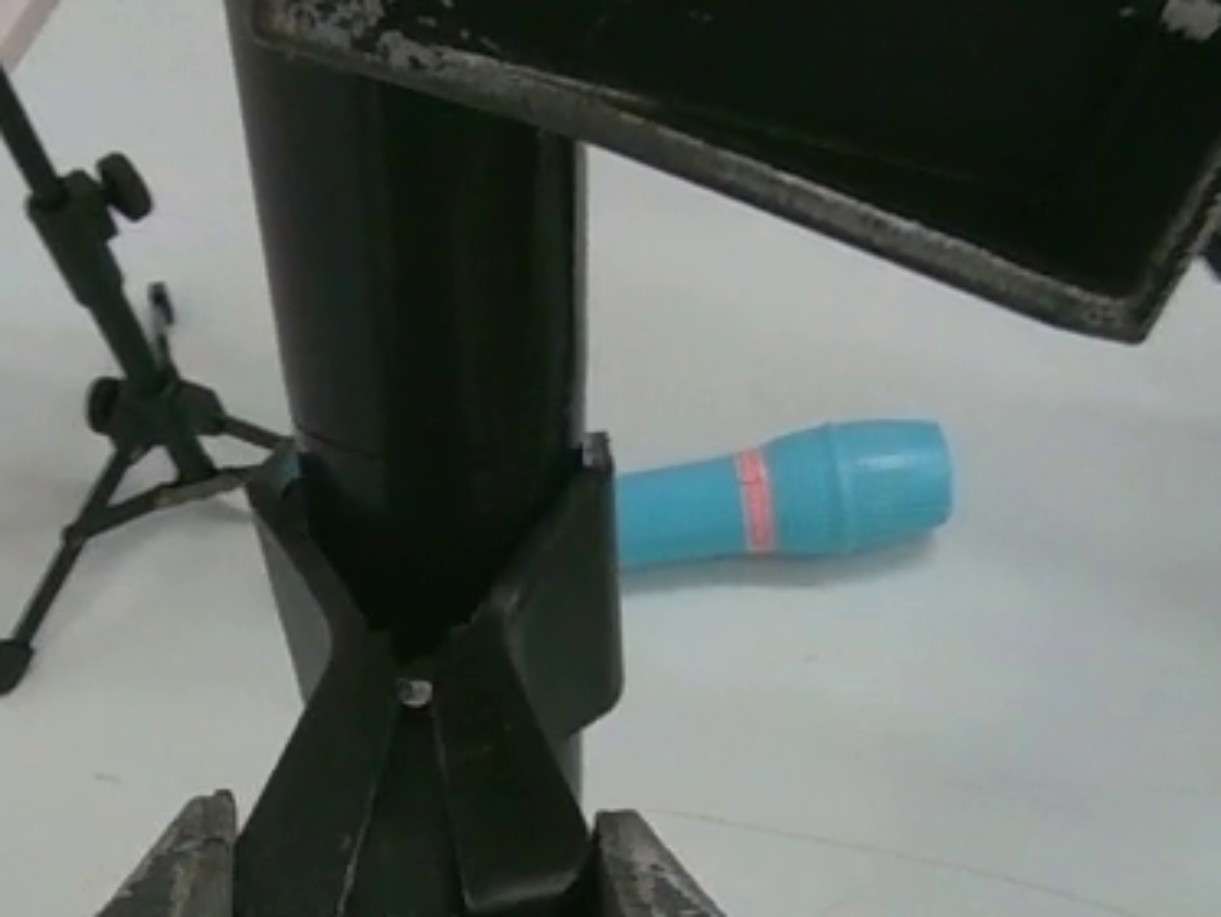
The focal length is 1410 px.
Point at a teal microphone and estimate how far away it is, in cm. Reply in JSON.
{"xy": [829, 492], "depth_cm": 47.4}
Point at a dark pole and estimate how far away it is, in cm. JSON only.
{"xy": [414, 191], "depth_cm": 14.1}
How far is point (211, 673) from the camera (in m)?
0.527
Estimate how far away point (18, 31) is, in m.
0.751
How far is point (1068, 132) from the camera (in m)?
0.110
